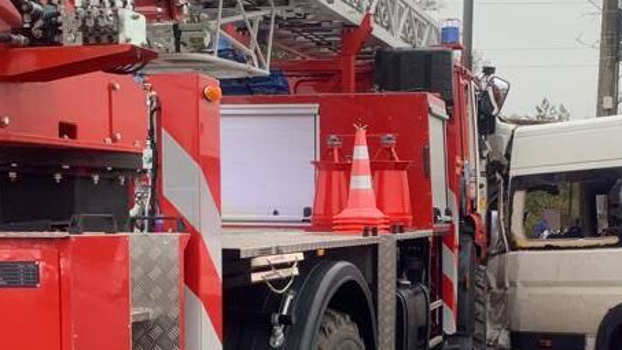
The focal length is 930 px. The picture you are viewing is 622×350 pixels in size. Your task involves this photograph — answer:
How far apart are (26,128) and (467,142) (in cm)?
491

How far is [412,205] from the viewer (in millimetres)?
6639

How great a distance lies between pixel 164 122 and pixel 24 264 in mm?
1020

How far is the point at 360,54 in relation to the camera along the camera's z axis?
8616 mm

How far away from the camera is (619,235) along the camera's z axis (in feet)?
24.1

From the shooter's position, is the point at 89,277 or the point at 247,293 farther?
the point at 247,293

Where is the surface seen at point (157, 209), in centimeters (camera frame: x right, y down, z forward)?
(-56, 13, 350)

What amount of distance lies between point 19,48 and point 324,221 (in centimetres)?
309

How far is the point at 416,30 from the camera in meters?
12.5

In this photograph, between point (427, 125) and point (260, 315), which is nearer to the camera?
point (260, 315)

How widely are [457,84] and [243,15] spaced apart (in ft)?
6.05

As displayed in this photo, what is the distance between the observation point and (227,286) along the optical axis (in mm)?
3647

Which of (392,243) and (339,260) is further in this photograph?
(392,243)

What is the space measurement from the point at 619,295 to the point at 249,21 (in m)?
3.86

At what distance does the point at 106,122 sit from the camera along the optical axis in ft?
12.0

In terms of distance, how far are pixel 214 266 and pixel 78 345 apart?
0.82 m

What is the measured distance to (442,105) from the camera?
7.06 meters

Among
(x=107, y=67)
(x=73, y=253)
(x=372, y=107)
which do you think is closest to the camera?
(x=73, y=253)

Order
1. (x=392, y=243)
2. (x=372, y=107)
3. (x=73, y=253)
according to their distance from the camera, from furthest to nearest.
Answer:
(x=372, y=107)
(x=392, y=243)
(x=73, y=253)

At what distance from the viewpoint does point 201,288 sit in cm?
327

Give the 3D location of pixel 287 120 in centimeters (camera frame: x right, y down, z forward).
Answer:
(-16, -38, 661)

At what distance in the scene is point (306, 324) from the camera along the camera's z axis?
387 cm

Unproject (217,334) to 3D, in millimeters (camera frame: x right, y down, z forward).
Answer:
(-330, 566, 3315)
